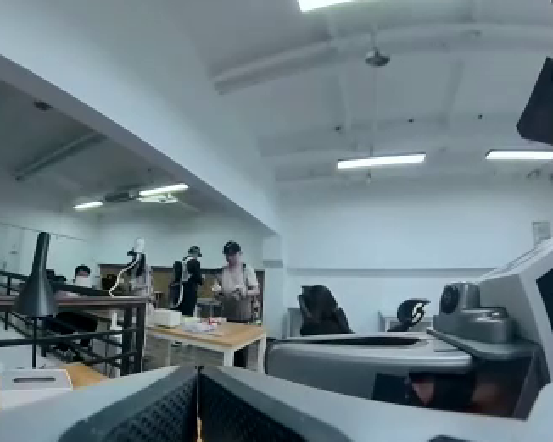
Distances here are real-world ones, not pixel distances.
The spot at (396, 283) lies at a distance from the spot at (117, 165) of about 18.9 feet.
Along the camera's viewing axis, the spot at (117, 165) is 14.6 feet out.
The spot at (256, 22) is at a depth of 7.4 feet.
In this image, the depth of the spot at (396, 283) is roughly 15.0 feet.
Looking through the camera, the spot at (272, 129) is about 12.9 feet away.
The spot at (365, 131) sits 13.0 feet from the camera.
The spot at (146, 302) is at a depth of 5.3 feet.
In the real scene, the spot at (256, 22) and the spot at (365, 131) are separated by 7.6 feet, point to point.
